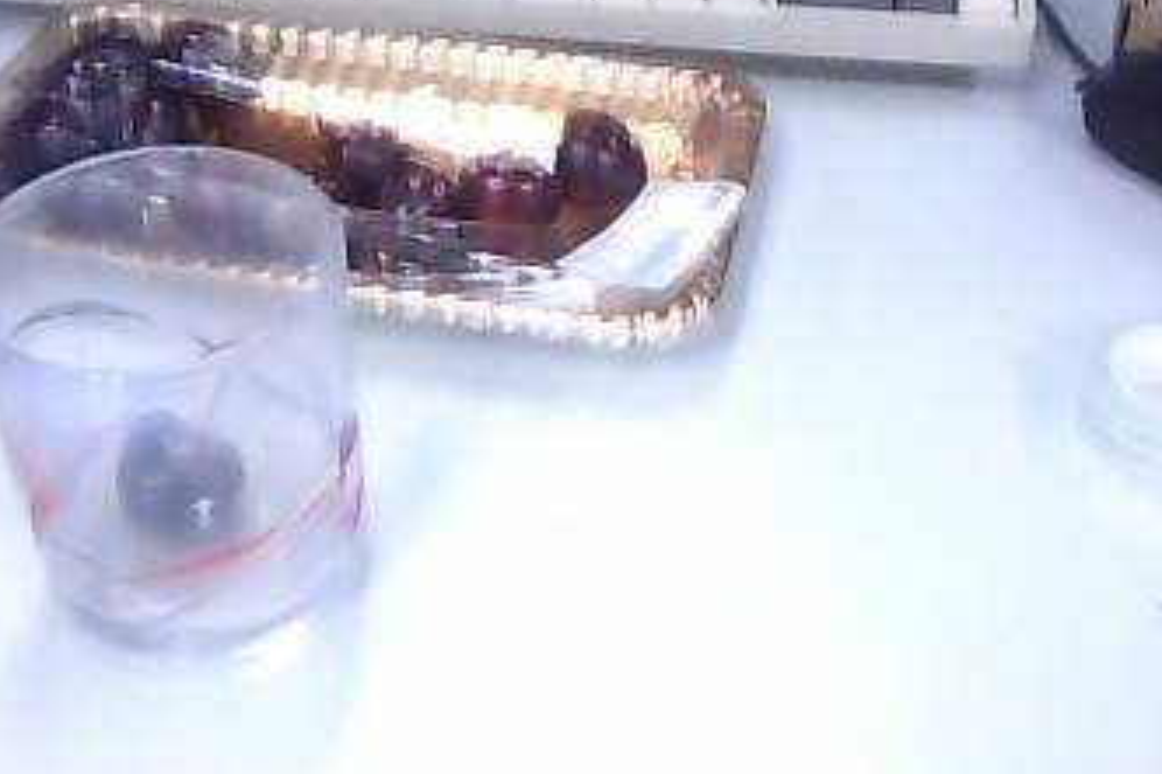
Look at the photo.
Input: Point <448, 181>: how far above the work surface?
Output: about 2.0cm
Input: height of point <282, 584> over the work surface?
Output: about 1.7cm
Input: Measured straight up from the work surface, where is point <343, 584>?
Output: about 0.0cm
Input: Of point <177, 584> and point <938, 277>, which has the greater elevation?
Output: point <177, 584>
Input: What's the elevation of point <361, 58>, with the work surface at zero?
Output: about 2.0cm
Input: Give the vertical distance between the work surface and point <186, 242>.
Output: about 7.0cm
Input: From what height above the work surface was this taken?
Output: about 28.6cm
